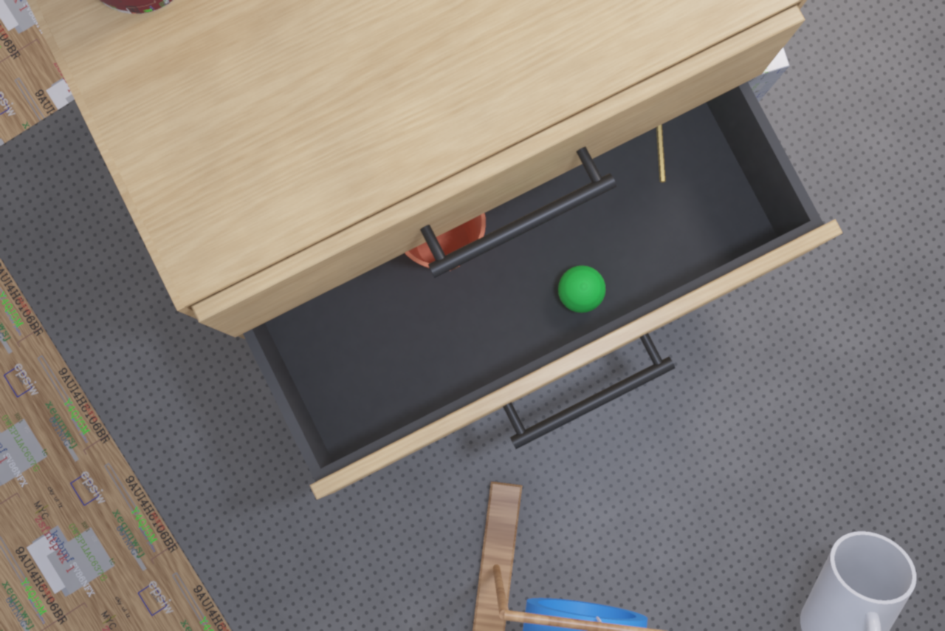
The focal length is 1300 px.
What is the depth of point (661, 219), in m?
1.126
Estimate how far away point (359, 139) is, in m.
0.851
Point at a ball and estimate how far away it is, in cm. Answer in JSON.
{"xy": [582, 289], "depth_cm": 108.0}
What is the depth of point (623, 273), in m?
1.121
